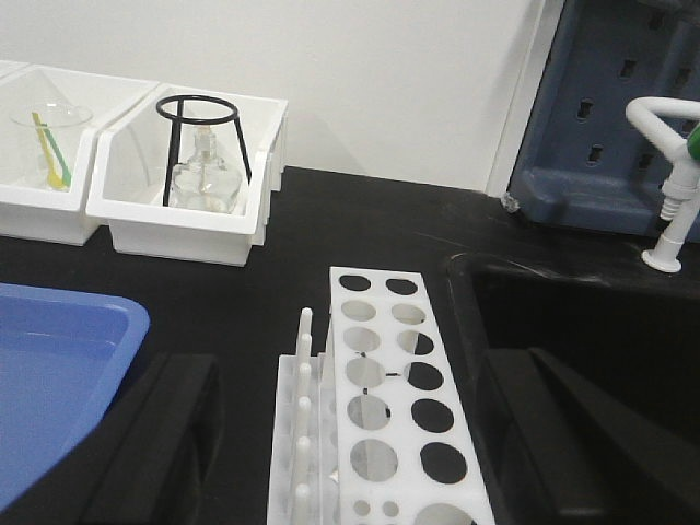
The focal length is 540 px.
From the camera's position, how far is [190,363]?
0.106m

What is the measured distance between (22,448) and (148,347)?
0.112 m

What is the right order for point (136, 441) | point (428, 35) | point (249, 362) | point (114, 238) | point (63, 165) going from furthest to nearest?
1. point (428, 35)
2. point (63, 165)
3. point (114, 238)
4. point (249, 362)
5. point (136, 441)

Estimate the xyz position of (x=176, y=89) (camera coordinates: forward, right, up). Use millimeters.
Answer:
(657, -208, 190)

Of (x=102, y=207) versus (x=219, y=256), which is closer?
(x=102, y=207)

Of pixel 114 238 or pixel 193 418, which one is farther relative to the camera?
pixel 114 238

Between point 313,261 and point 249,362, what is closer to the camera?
point 249,362

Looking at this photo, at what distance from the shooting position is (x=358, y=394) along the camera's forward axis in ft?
0.963

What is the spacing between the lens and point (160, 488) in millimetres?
75

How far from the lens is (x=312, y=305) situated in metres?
0.508

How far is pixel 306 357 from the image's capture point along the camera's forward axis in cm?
35.2

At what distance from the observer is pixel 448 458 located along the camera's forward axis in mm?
266

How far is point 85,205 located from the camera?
1.656ft

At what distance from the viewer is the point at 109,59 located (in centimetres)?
71.0

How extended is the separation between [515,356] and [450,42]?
646 millimetres

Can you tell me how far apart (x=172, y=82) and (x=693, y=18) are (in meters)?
0.620

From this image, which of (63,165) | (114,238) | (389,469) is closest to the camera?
(389,469)

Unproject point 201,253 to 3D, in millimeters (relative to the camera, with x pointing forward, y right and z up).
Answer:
(535, -145, -7)

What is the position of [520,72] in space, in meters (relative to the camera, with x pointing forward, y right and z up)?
(0.699, 0.219, 0.223)

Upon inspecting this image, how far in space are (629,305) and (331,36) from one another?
1.558 ft

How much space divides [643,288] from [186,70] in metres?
0.620

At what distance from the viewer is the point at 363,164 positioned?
2.534ft

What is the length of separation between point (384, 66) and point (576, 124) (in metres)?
0.258
